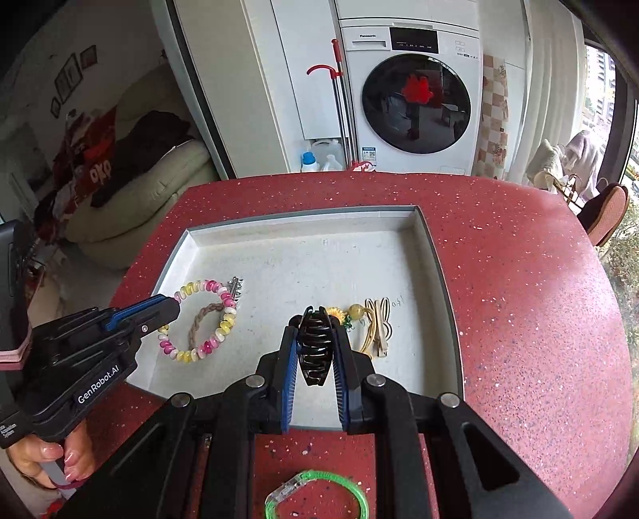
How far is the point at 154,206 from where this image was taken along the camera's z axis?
75.9cm

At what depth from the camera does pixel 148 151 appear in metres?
0.871

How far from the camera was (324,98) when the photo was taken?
932 millimetres

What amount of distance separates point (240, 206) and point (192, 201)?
131 mm

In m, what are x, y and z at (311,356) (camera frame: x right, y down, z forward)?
(-0.001, 0.039, 0.109)

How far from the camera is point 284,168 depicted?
959mm

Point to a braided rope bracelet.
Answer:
[199, 319]

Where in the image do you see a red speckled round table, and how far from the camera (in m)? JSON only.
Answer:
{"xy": [518, 279], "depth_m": 0.201}

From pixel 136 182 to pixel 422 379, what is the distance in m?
1.154

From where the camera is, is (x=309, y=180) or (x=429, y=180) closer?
(x=429, y=180)

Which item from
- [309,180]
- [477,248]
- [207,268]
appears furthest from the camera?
[309,180]

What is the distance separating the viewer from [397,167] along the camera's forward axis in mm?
1107

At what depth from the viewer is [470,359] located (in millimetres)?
170

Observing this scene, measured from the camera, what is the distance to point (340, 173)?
1.232 feet

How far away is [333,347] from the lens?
0.337ft

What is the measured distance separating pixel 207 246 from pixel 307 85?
3.312ft

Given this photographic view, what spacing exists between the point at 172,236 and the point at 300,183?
0.232 meters

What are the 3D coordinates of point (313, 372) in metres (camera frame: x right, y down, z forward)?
(0.000, 0.048, 0.111)

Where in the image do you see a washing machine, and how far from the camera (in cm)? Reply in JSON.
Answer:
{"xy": [415, 100], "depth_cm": 80.2}

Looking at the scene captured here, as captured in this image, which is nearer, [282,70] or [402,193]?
[402,193]

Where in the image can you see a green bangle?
[319,494]
